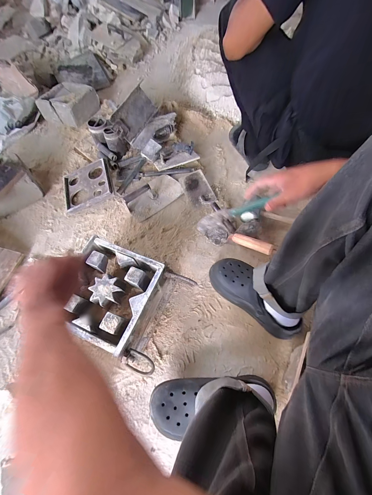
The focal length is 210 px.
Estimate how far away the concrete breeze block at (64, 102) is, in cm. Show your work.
Endpoints: (36, 104), (100, 104)
Physical span ≈ 30.9 cm
Span in pixels = 100 - 36 = 64 px
Distance = focal length × physical span / span in pixels = 210 × 30.9 / 64 = 101.4 cm
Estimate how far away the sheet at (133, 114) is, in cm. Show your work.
Endpoints: (148, 97), (119, 130)
Physical span ≈ 16.2 cm
Span in pixels = √((148 - 119)² + (130 - 97)²) = 44 px
Distance = focal length × physical span / span in pixels = 210 × 16.2 / 44 = 77.3 cm
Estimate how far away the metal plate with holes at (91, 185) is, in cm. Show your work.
Endpoints: (65, 196), (110, 177)
Physical span ≈ 18.5 cm
Span in pixels = √((110 - 65)² + (196 - 177)²) = 49 px
Distance = focal length × physical span / span in pixels = 210 × 18.5 / 49 = 79.3 cm
